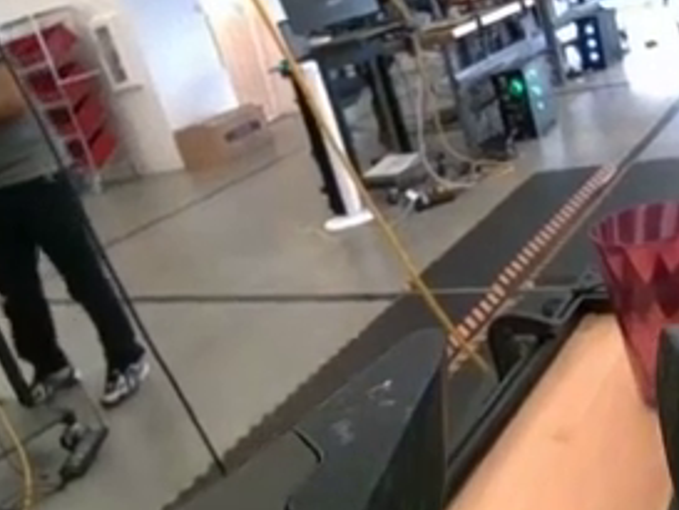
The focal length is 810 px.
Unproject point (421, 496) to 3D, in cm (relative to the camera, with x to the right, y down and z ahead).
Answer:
(0.9, 2.5, 8.4)

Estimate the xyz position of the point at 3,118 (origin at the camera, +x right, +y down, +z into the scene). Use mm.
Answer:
(-1041, -435, 2752)

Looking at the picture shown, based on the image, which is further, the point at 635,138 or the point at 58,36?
the point at 58,36

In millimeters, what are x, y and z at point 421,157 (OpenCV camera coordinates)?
(492, -570, 4719)

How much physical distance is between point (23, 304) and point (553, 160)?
2748 mm

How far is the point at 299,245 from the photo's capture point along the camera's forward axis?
439.1 cm

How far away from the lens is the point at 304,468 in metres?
0.07

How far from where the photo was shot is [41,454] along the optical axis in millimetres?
2836

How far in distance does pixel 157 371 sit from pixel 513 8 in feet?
10.76

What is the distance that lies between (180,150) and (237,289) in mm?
2766

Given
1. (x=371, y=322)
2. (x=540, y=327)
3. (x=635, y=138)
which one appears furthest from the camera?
(x=635, y=138)

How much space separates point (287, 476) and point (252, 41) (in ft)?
21.20

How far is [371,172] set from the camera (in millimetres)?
4813

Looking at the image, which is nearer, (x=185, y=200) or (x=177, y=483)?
(x=177, y=483)

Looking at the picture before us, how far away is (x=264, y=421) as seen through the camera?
104.79 inches

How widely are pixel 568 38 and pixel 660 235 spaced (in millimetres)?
5357

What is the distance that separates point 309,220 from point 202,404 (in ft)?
6.56

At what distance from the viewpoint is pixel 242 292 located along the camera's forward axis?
3.91 metres

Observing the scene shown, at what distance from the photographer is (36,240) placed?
2.98m

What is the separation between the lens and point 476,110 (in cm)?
498.2

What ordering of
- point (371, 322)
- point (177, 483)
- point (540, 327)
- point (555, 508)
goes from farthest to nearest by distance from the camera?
point (371, 322)
point (177, 483)
point (540, 327)
point (555, 508)

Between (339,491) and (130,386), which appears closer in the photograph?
(339,491)

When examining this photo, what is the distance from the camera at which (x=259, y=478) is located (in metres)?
0.07
